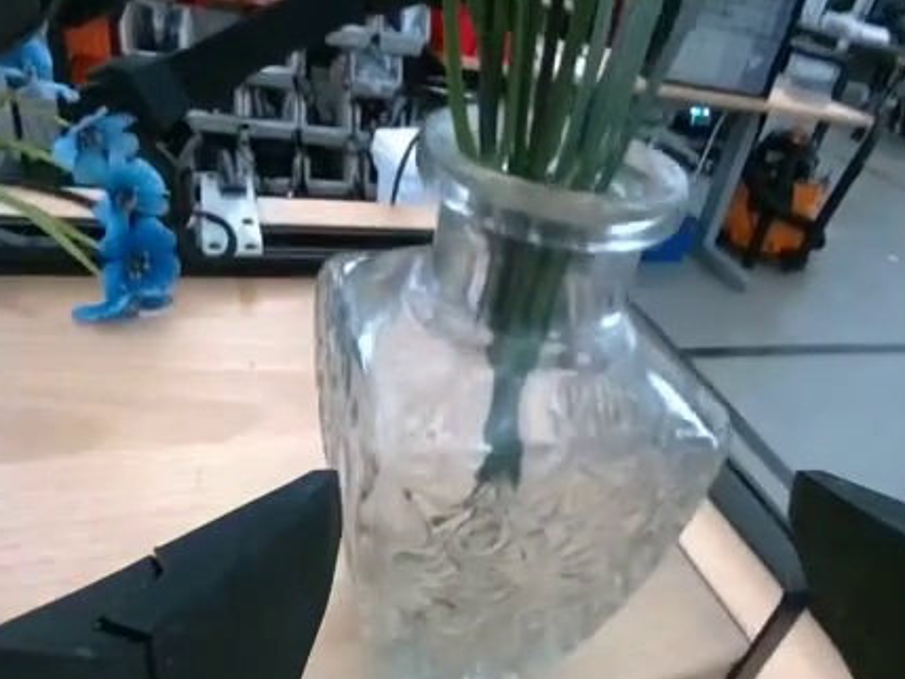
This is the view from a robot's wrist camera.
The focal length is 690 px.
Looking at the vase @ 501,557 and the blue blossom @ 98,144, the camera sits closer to the vase.
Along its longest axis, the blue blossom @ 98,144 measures 3.0 centimetres.
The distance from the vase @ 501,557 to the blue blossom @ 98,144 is 23.2 centimetres.
